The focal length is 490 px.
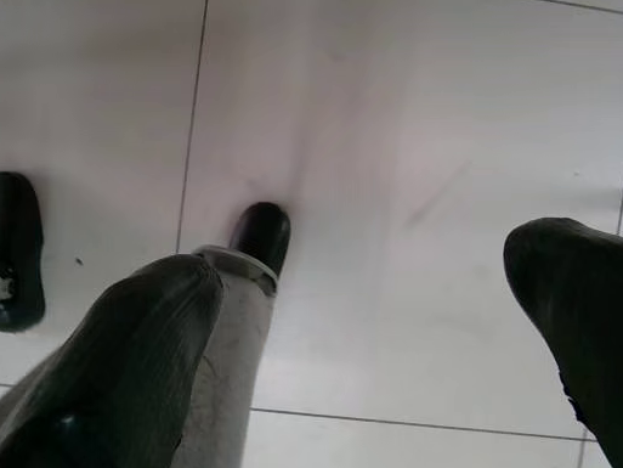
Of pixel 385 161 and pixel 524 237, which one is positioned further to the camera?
pixel 385 161

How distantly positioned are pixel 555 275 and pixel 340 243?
0.537 meters

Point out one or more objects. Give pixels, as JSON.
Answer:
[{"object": "floor tiles", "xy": [415, 112]}]

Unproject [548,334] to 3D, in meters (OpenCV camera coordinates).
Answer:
(0.043, 0.018, 0.089)

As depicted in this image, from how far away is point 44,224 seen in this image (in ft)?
1.990

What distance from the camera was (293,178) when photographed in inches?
23.96

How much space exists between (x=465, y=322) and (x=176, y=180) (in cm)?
41.3

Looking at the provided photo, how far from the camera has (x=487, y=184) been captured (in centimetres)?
62.4

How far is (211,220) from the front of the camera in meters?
0.611

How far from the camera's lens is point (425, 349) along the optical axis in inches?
25.48

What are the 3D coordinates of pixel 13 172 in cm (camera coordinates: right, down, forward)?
(-36.2, -7.6, 59.5)

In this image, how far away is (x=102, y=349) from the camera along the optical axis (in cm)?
6.4

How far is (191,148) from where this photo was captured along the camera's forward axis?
0.599 metres

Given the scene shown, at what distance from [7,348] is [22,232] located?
6.10 inches

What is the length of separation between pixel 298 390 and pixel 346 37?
453 mm

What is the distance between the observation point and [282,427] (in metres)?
0.653

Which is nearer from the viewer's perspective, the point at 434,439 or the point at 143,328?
the point at 143,328
